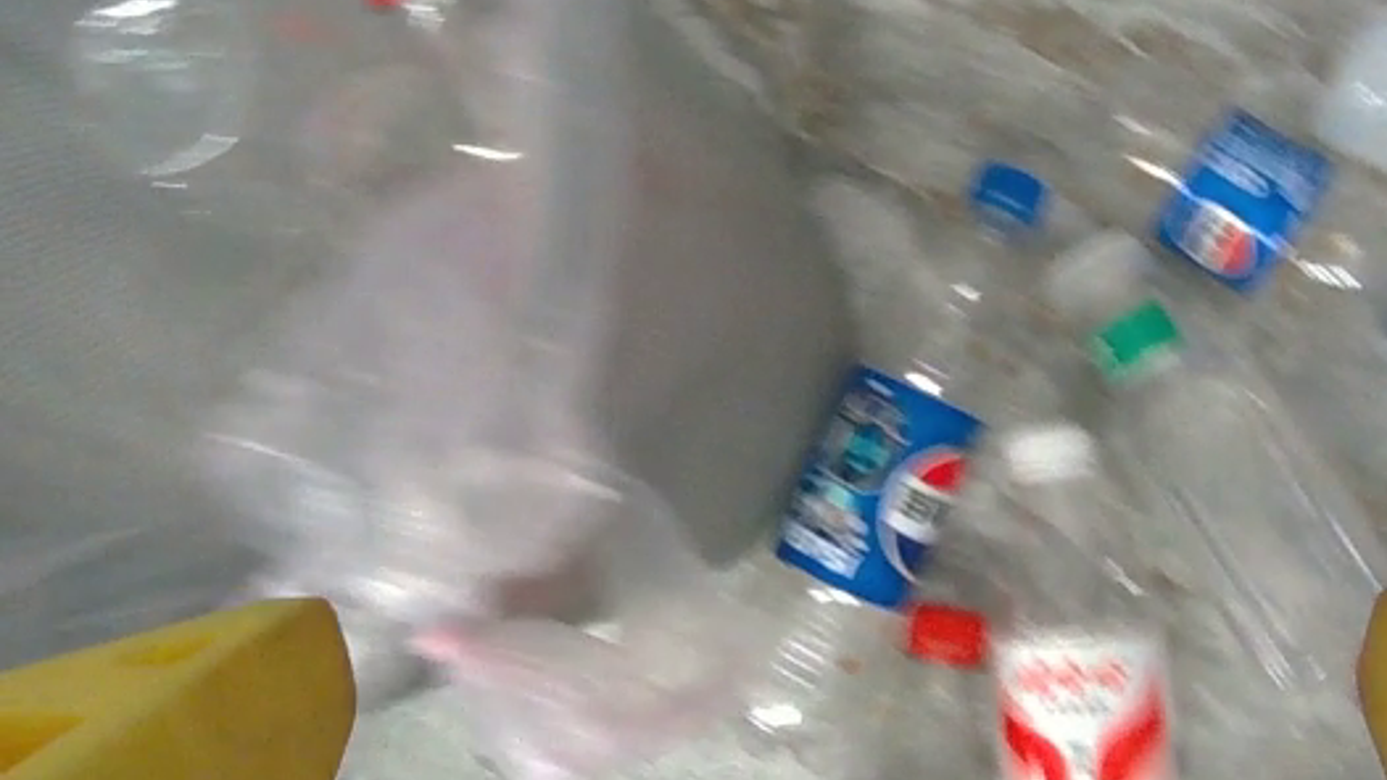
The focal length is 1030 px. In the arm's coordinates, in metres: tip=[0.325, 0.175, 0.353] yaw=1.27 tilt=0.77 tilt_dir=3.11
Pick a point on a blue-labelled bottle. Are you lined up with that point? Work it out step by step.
Blue-labelled bottle: pixel (882, 475)
Spot straight below the gripper: (1072, 581)
Error right in the picture ≈ -0.062 m
Error up in the picture ≈ 0.038 m
Picture right, in the arm's axes = (cos(yaw), sin(yaw)) = (cos(1.27), sin(1.27)) = (0.296, 0.955)
Picture up, in the arm's axes = (-sin(yaw), cos(yaw)) = (-0.955, 0.296)
Move = error right × picture right + error up × picture up = -0.062 × (0.296, 0.955) + 0.038 × (-0.955, 0.296) = (-0.055, -0.048) m
New position = tip + move = (0.325, 0.175) + (-0.055, -0.048) = (0.270, 0.127) m
Distance to move = √((-0.055)² + (-0.048)²) = 0.073 m
Lined up (within 0.02 m)? 0.073 ≥ 0.02, so no
